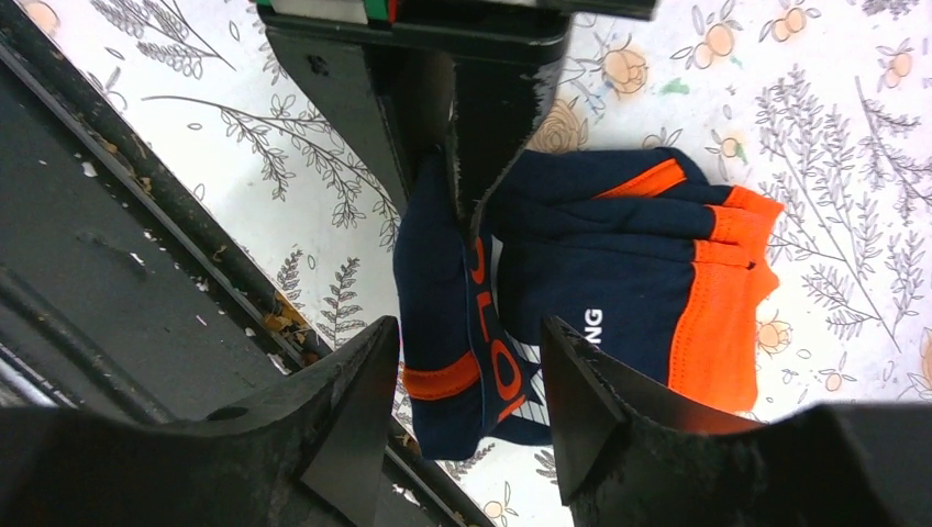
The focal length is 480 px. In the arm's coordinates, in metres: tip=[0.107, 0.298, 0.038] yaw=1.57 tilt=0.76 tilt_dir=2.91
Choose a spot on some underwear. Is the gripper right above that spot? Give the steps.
Underwear: at (594, 275)
Going straight down, the gripper lands at: (467, 327)
Offset right in the image ~ 0.048 m
Offset up in the image ~ 0.012 m
Image right, in the arm's axes = (cos(yaw), sin(yaw)) = (cos(1.57), sin(1.57)) = (0.001, 1.000)
Image up, in the arm's axes = (-sin(yaw), cos(yaw)) = (-1.000, 0.001)
Move = offset right * image right + offset up * image up = 0.048 * (0.001, 1.000) + 0.012 * (-1.000, 0.001) = (-0.012, 0.048) m
Goal = tip + move = (0.107, 0.298) + (-0.012, 0.048) = (0.095, 0.346) m
Distance to move = sqrt((-0.012)**2 + 0.048**2) = 0.049 m
Lined up (within 0.02 m)? 0.049 >= 0.02, so no
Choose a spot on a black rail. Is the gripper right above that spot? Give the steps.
Black rail: at (131, 286)
Going straight down, the gripper lands at: (467, 327)
Offset right in the image ~ -0.109 m
Offset up in the image ~ 0.012 m
Image right, in the arm's axes = (cos(yaw), sin(yaw)) = (cos(1.57), sin(1.57)) = (0.001, 1.000)
Image up, in the arm's axes = (-sin(yaw), cos(yaw)) = (-1.000, 0.001)
Move = offset right * image right + offset up * image up = -0.109 * (0.001, 1.000) + 0.012 * (-1.000, 0.001) = (-0.012, -0.109) m
Goal = tip + move = (0.107, 0.298) + (-0.012, -0.109) = (0.095, 0.189) m
Distance to move = sqrt((-0.012)**2 + (-0.109)**2) = 0.110 m
Lined up (within 0.02 m)? 0.110 >= 0.02, so no
